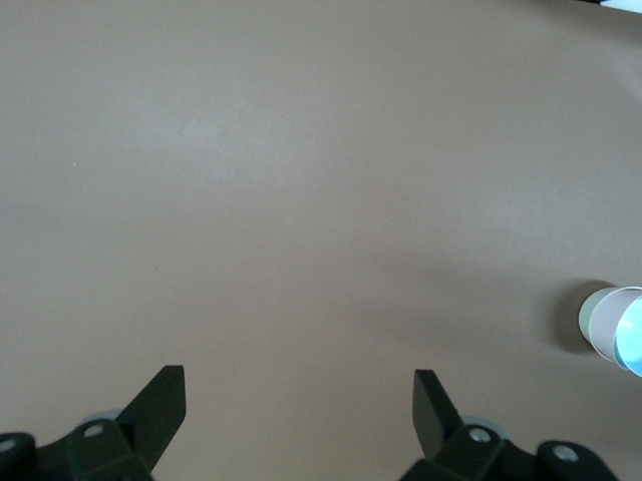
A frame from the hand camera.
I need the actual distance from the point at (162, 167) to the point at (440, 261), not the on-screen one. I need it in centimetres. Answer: The distance is about 45.7 centimetres.
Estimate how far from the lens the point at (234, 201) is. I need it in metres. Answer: Roughly 0.605 metres.
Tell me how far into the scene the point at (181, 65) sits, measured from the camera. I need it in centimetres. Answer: Approximately 58.5 centimetres.
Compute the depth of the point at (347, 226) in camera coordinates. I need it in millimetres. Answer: About 603 millimetres.
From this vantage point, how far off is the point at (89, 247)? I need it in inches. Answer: I'd say 24.3 inches.
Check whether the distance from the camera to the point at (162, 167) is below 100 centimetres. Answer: Yes.
